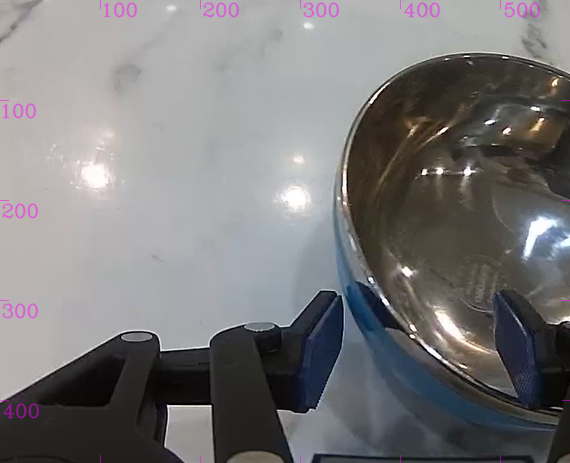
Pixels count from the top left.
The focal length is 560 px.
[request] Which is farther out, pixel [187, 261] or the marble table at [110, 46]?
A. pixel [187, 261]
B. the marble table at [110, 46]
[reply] B
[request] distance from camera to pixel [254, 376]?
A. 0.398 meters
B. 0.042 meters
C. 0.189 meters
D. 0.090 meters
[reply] D
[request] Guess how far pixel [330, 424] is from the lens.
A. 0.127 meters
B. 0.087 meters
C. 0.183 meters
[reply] C
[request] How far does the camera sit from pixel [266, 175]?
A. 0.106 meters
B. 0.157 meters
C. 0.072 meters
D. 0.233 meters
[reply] D
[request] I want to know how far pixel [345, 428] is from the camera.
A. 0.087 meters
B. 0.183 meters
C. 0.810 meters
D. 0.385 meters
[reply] B
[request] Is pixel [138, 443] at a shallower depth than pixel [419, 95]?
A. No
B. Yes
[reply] B
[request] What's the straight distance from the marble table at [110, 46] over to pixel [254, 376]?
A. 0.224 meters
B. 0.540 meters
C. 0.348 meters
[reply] A
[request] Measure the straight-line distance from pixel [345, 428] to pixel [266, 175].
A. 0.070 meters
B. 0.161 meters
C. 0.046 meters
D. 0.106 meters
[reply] D
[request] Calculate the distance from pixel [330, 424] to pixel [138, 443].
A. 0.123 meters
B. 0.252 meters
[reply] A
